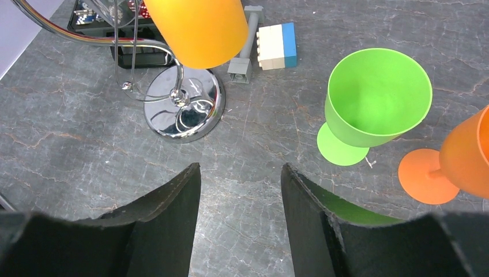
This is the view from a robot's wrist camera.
Q1. Which is the more faraway one, the blue-and-white block at 275,40 or the orange goblet at 437,186? Reply in plain English.
A1. The blue-and-white block is farther.

Q2. Can you estimate how wide the blue-and-white block at 275,40 actually is? Reply in plain English.
A2. Somewhere near 6.0 cm.

